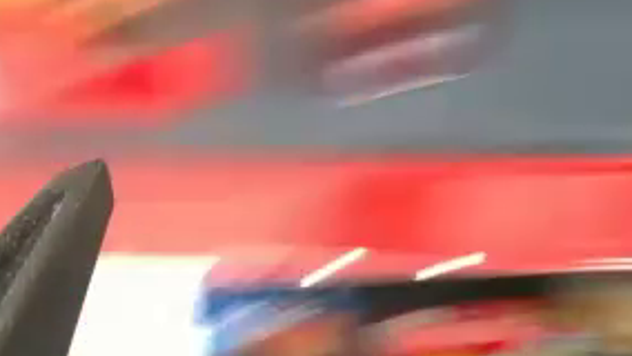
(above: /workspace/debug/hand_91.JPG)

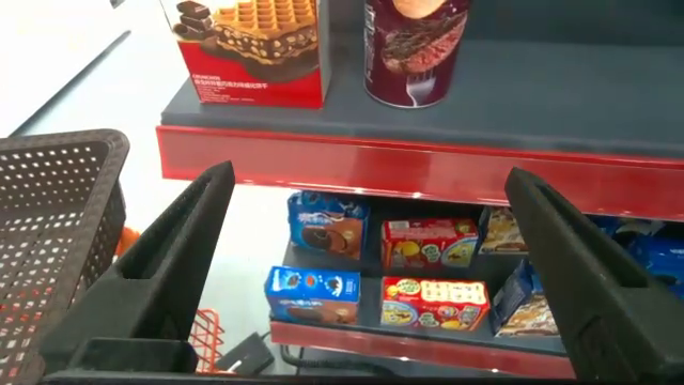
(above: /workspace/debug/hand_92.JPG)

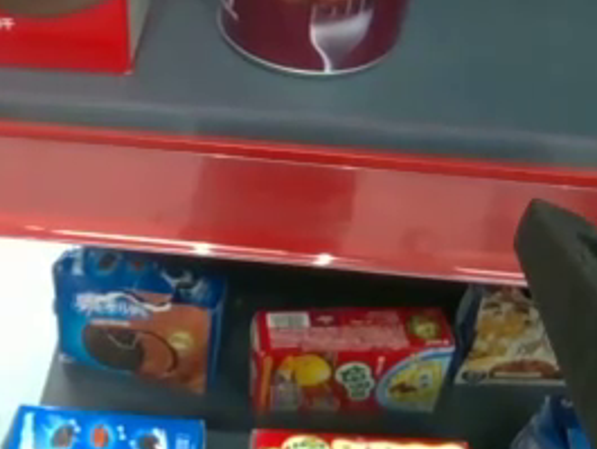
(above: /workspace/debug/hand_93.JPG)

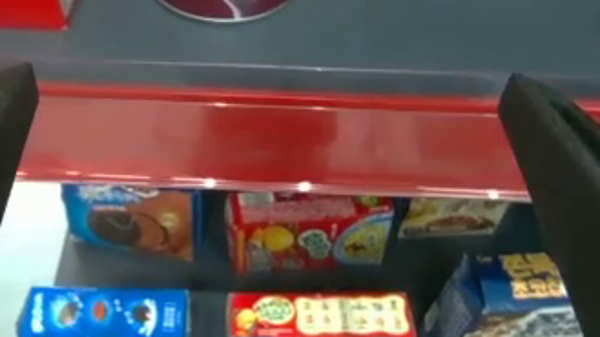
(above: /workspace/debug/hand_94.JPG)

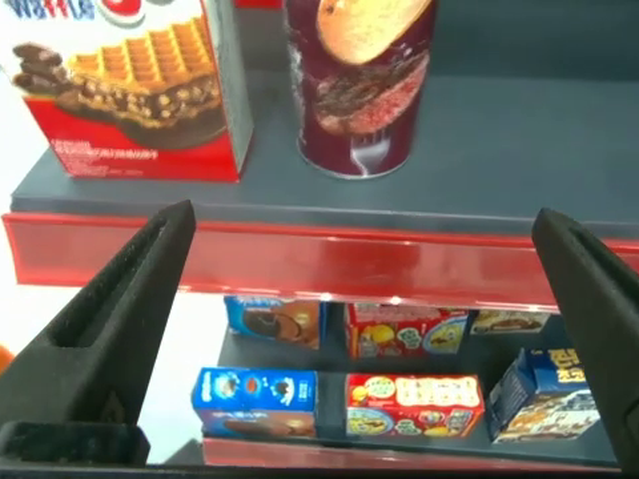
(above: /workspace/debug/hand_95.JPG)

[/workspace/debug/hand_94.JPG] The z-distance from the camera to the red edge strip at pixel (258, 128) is 21.0 centimeters.
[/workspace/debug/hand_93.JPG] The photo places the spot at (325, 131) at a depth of 23.6 centimeters.
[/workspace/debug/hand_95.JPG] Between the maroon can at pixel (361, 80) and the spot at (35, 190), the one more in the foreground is the maroon can at pixel (361, 80).
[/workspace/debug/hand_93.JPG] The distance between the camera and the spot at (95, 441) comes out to 45.5 centimeters.
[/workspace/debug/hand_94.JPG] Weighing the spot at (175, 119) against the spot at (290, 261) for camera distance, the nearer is the spot at (175, 119).
